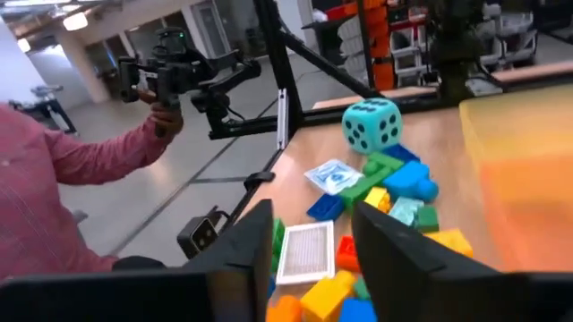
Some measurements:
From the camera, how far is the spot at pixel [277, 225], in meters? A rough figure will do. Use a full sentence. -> From the viewpoint of this photo, the spot at pixel [277, 225] is 0.37 m away.
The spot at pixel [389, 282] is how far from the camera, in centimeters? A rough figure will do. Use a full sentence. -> From the lens, the spot at pixel [389, 282] is about 8 cm away.
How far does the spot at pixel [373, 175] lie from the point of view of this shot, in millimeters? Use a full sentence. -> In this image, the depth of the spot at pixel [373, 175] is roughly 421 mm.
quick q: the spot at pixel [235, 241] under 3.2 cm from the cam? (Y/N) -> N
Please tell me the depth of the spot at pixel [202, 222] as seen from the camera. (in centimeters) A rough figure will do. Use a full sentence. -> The depth of the spot at pixel [202, 222] is 40 cm.
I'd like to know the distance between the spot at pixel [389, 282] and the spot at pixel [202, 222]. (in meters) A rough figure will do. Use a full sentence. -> The direct distance between the spot at pixel [389, 282] and the spot at pixel [202, 222] works out to 0.36 m.
